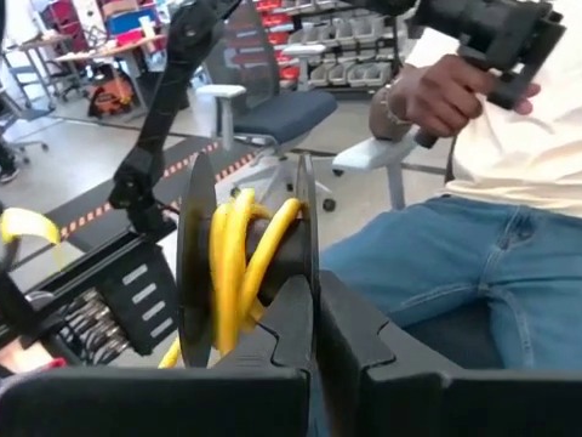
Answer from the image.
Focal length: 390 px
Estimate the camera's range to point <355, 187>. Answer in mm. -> About 2164 millimeters.
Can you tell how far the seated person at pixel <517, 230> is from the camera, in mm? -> About 686 millimeters.
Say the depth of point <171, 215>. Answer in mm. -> About 718 millimeters.
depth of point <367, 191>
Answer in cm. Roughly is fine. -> About 210 centimeters.
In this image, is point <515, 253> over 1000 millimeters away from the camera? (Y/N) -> N.
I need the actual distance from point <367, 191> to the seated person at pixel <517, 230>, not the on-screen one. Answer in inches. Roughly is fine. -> About 56 inches.
